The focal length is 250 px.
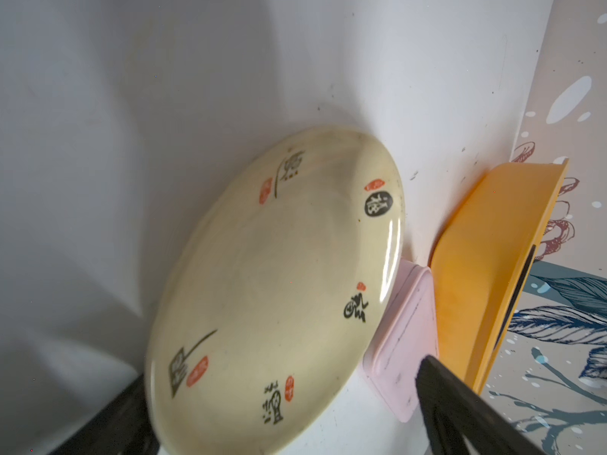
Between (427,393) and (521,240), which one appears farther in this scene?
(521,240)

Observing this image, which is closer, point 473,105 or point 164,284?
point 164,284

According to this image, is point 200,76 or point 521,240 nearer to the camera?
point 200,76

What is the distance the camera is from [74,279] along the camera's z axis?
65mm

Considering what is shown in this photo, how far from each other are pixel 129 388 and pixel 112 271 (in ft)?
0.111

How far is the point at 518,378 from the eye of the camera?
68.8cm

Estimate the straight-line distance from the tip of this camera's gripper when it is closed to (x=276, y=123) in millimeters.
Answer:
86

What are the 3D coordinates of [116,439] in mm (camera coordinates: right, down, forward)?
(-48, 50, 64)

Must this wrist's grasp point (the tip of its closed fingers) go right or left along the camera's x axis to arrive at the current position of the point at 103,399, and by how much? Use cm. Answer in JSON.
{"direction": "left", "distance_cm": 5.9}

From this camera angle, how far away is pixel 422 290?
19.5cm

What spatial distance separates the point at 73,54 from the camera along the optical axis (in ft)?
0.173

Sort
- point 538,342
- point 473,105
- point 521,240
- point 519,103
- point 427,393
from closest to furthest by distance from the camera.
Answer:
1. point 427,393
2. point 521,240
3. point 473,105
4. point 519,103
5. point 538,342

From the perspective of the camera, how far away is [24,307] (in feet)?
0.194

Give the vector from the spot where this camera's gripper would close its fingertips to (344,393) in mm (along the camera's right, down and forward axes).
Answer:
(39, 82, 126)

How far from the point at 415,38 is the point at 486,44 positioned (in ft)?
0.449

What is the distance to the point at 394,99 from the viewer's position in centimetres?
14.8

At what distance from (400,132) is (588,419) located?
864 millimetres

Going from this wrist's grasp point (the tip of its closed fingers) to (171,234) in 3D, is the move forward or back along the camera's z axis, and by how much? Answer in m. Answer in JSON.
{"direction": "back", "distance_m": 0.017}

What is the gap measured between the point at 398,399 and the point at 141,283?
240 millimetres

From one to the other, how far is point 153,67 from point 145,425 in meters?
0.097

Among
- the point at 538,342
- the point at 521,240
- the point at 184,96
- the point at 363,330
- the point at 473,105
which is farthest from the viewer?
the point at 538,342

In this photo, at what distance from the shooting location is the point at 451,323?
0.285 m

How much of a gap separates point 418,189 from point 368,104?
4.04 inches

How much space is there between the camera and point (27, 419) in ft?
0.219

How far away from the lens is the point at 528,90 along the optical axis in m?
0.395

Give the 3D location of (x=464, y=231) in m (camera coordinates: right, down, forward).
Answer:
(0.160, 0.004, 0.263)

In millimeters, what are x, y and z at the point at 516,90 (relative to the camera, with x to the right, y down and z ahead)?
(285, -172, 350)
